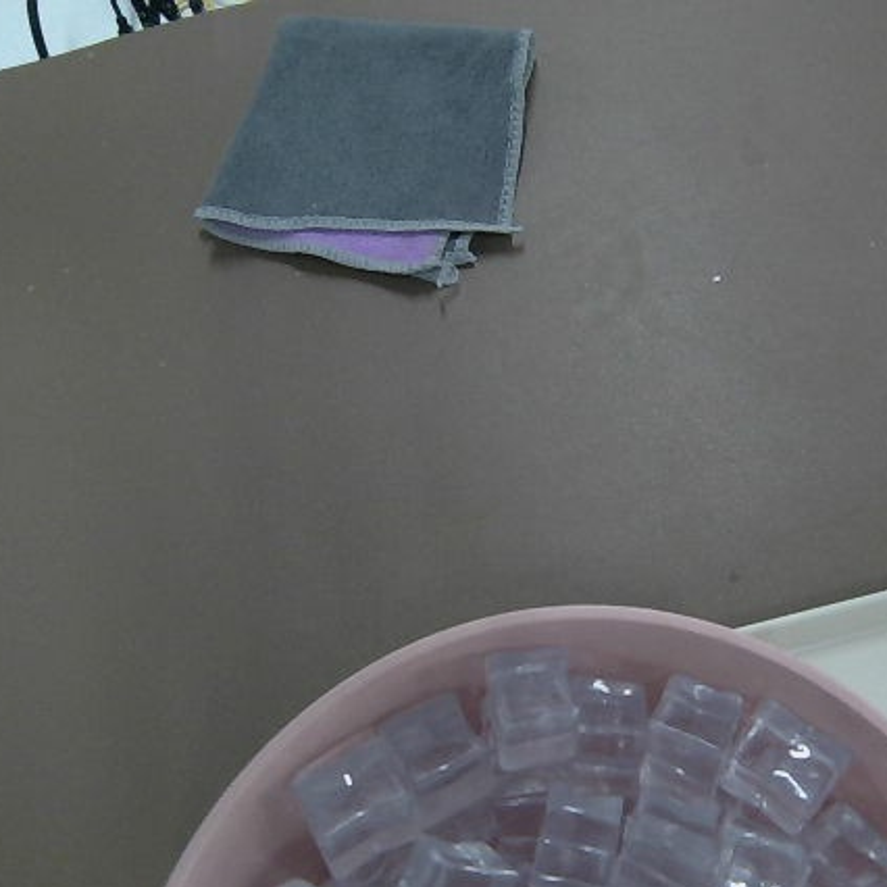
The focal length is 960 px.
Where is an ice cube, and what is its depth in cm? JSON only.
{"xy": [783, 769], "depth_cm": 23.7}
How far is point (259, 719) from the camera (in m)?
0.332
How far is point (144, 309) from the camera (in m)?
0.406
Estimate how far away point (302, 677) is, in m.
0.337
